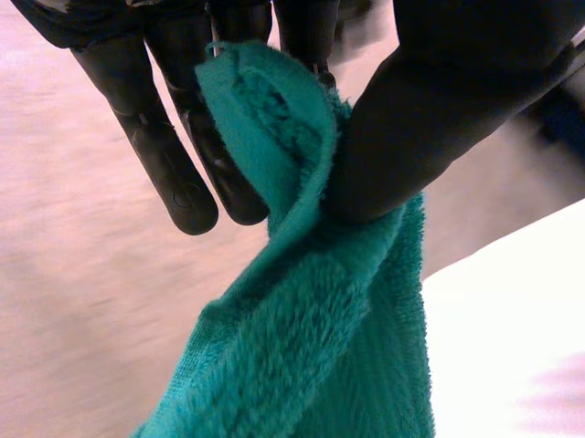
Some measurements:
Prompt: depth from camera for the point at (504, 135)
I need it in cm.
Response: about 142.7 cm

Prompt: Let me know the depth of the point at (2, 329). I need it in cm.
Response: about 51.4 cm

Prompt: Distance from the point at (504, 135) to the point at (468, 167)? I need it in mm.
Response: about 370 mm

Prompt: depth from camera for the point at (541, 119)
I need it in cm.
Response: about 160.7 cm

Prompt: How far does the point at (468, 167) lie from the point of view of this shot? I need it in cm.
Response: about 121.0 cm

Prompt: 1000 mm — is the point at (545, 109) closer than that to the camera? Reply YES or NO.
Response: NO

